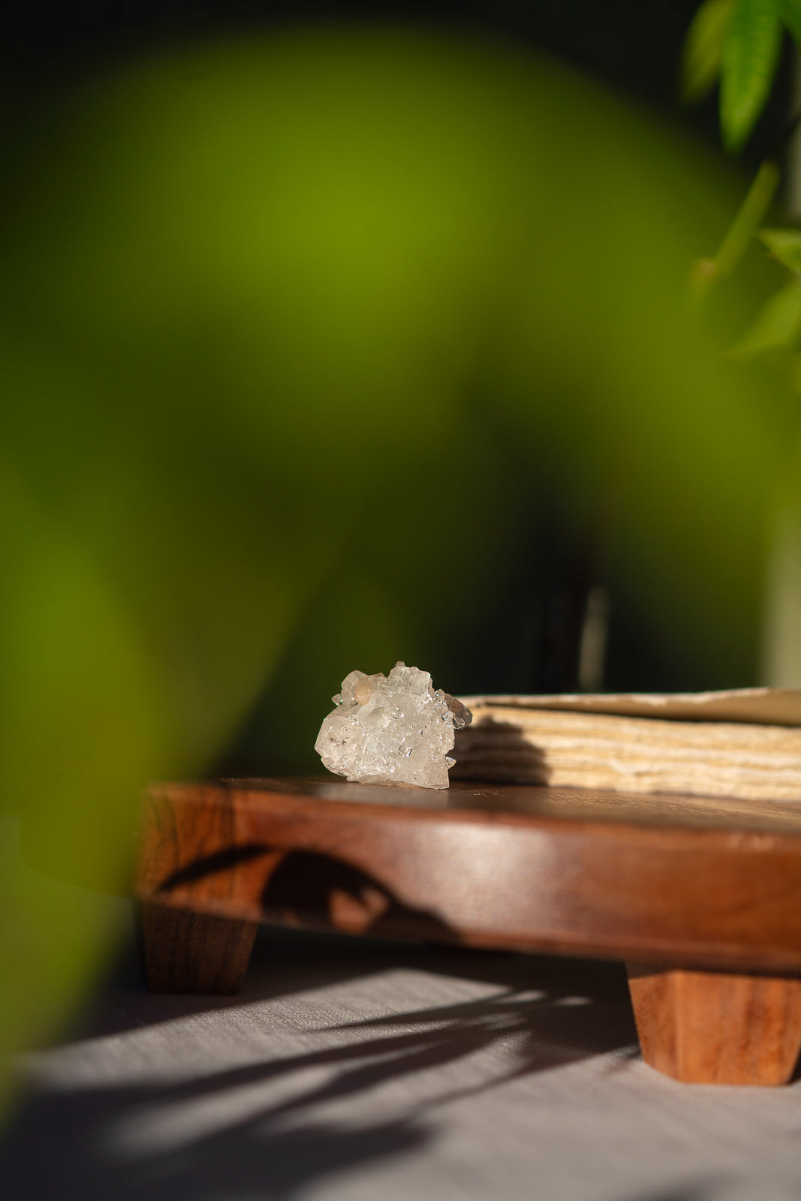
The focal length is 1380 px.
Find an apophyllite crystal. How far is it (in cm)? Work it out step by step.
Position in the image: (392, 729)
Edges: (317, 735), (468, 722)
Span in pixels = sqrt((468 - 317)**2 + (735 - 722)**2) = 152 px
Physical span ~ 4.5 cm
Distance from the camera = focal length * physical span / span in pixels = 1380 * 4.5 / 152 = 40.9 cm
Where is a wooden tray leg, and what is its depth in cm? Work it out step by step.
Position in the image: (194, 950)
Edges: (142, 940), (248, 960)
Span in pixels = sqrt((248 - 142)**2 + (960 - 940)**2) = 108 px
Physical span ~ 3.5 cm
Distance from the camera = focal length * physical span / span in pixels = 1380 * 3.5 / 108 = 44.7 cm
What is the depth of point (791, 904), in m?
0.306
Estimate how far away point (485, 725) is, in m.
0.437
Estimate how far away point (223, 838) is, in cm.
32.9
